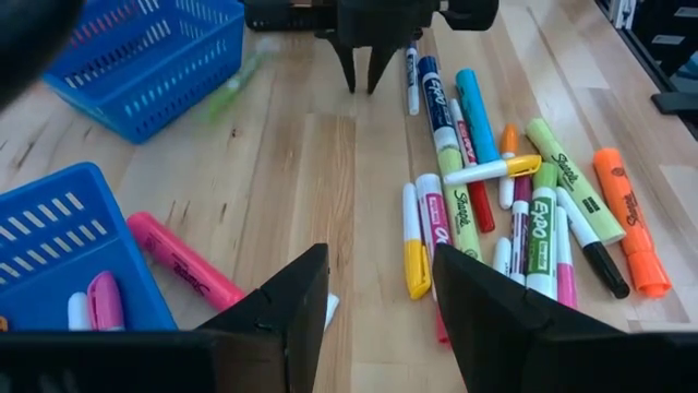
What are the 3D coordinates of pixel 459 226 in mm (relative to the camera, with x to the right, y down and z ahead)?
(73, 18, 238)

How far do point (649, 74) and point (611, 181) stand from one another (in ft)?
0.670

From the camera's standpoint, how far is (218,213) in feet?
0.823

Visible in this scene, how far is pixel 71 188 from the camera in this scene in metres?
0.198

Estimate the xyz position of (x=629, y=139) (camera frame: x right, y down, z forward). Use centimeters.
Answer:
(25.5, -5.6, 32.0)

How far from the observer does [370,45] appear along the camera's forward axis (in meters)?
0.220

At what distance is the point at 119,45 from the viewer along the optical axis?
0.321 m

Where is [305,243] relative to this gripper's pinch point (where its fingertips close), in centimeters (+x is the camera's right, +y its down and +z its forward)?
(-4.1, 1.1, 13.2)

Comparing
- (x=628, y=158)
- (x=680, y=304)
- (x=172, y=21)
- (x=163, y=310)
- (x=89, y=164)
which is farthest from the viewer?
(x=172, y=21)

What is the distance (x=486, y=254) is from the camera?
24.4cm

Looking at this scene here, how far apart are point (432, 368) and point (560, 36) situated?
0.409 metres

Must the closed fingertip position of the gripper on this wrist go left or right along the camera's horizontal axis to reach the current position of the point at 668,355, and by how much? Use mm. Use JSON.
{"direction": "right", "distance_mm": 23}

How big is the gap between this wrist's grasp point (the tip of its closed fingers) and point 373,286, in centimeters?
12.4

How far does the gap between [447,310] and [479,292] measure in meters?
0.020

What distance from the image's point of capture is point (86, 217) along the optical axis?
0.703ft

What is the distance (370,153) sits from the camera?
291 millimetres

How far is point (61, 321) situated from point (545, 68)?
46.3 cm

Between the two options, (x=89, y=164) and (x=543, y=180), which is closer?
(x=89, y=164)

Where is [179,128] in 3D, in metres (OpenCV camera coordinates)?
(-0.143, -0.060, 0.293)

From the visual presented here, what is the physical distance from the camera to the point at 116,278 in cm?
21.8

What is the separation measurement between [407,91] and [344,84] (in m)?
0.060

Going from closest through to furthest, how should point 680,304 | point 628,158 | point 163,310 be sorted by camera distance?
point 163,310, point 680,304, point 628,158

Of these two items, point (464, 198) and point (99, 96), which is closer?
point (464, 198)

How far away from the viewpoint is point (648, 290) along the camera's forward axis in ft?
0.752

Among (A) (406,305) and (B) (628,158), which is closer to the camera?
(A) (406,305)

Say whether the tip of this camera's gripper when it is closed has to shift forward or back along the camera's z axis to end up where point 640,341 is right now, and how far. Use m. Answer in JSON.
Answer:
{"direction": "back", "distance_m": 0.070}

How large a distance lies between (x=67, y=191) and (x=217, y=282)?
0.324ft
